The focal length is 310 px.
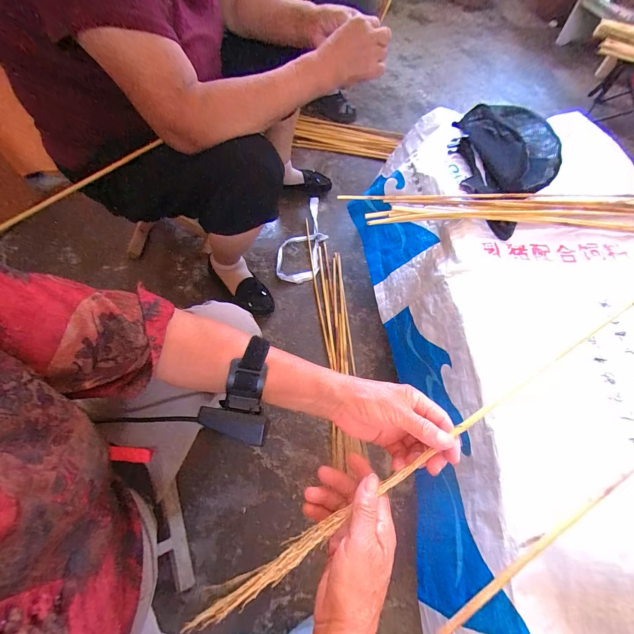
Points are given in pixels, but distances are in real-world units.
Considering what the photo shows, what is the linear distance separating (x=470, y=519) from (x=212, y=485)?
1.549 ft

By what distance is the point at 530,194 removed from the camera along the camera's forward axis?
60.0 cm

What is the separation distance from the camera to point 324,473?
30.8 centimetres

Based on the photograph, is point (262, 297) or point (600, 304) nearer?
point (600, 304)

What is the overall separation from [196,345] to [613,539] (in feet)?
1.707

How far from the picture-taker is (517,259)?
0.559 meters

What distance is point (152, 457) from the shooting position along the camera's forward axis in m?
0.385

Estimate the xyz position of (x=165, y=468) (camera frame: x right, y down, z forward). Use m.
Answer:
(-0.194, 0.194, 0.398)

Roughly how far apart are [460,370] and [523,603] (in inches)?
10.97

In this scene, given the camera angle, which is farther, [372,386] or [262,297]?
[262,297]

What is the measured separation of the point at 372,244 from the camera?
76.7cm

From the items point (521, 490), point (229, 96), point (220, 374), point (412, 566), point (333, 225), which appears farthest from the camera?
point (333, 225)

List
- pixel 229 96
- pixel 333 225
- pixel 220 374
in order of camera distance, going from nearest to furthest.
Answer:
pixel 220 374 → pixel 229 96 → pixel 333 225

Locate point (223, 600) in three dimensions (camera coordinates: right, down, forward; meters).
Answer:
(-0.080, 0.245, 0.268)

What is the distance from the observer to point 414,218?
0.582 metres

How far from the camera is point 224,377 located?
0.305m

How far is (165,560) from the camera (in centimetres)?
53.5

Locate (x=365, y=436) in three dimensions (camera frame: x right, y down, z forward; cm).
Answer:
(5.2, 12.6, 32.7)

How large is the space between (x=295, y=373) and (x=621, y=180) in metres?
1.233

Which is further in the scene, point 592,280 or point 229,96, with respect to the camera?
point 592,280

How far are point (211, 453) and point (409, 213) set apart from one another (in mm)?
623

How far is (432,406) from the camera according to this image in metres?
0.313

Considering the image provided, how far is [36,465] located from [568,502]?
53.5cm
